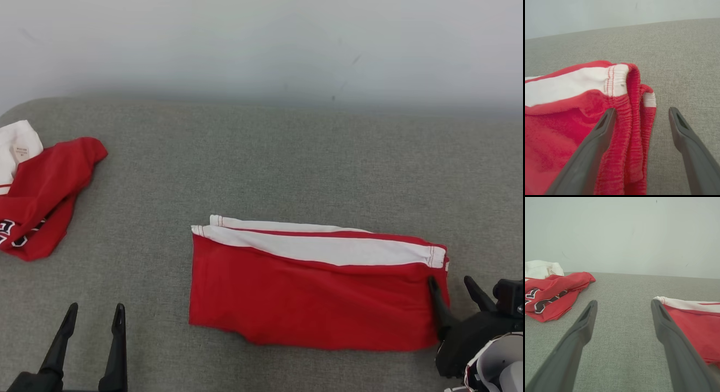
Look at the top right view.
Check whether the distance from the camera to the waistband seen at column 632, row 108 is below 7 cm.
No
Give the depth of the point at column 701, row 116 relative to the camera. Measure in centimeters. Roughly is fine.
In this image, the depth of the point at column 701, row 116 is roughly 12 cm.
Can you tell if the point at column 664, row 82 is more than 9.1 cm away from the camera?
Yes
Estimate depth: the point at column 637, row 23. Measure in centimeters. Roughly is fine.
In camera coordinates, the point at column 637, row 23 has a depth of 47 cm.
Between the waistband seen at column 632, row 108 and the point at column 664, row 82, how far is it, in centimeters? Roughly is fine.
The distance of the point at column 664, row 82 from the waistband seen at column 632, row 108 is about 7 cm.
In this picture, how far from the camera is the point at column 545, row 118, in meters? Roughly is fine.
The distance from the camera to the point at column 545, row 118 is 0.16 m.
